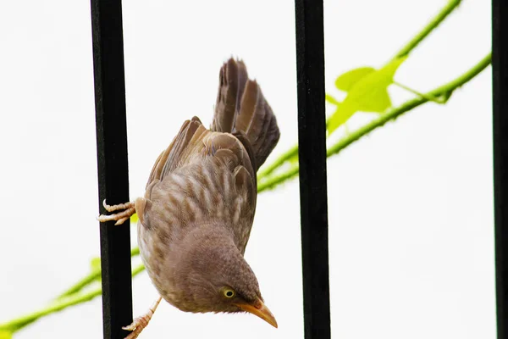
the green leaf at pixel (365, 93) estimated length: 0.075 metres
